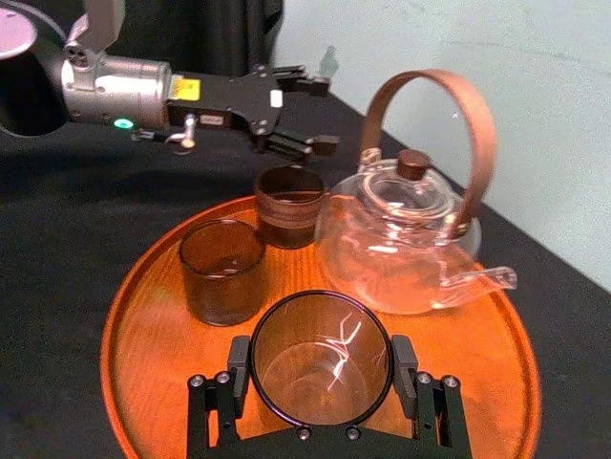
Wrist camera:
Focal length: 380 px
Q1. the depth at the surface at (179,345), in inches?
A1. Roughly 11.2 in from the viewpoint.

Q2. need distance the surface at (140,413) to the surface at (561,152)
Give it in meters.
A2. Roughly 0.453 m.

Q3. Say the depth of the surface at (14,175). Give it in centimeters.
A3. Maybe 44.9 cm.

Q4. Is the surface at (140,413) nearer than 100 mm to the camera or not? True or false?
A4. false

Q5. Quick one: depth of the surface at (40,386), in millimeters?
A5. Depth: 255 mm.

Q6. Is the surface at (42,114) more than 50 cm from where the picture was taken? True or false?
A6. false

